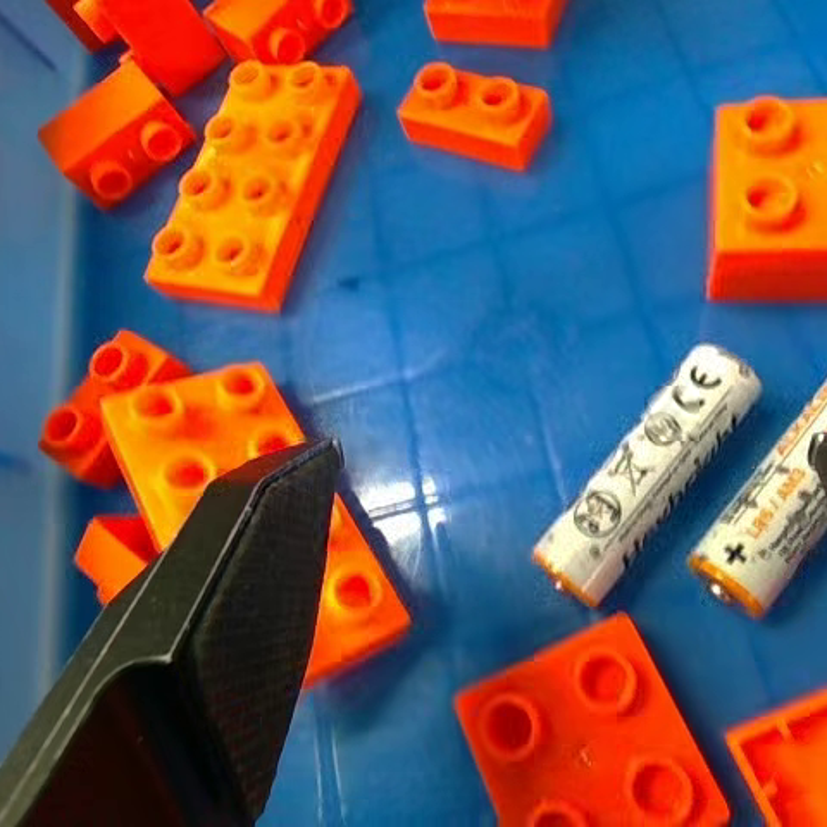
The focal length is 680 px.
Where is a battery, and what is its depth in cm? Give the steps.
Location: (595, 538)
Edge pixels: (557, 586), (739, 359)
Size in pixels = sqrt((739 - 557)^2 + (586 - 359)^2) = 291 px
Actual size: about 5.1 cm
Depth = focal length * actual size / size in pixels = 680 * 5.1 / 291 = 11.9 cm
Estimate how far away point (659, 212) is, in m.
0.149
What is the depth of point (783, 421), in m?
0.128
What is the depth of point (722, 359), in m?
0.121
